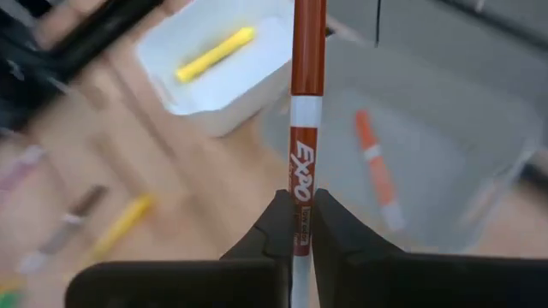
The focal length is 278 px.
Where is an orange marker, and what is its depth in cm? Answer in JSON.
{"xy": [376, 163], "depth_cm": 29.1}
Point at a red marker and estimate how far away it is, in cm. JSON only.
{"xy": [306, 112], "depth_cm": 9.0}
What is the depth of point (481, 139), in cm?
25.9
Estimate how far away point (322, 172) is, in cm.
30.7
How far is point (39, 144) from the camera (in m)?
0.414
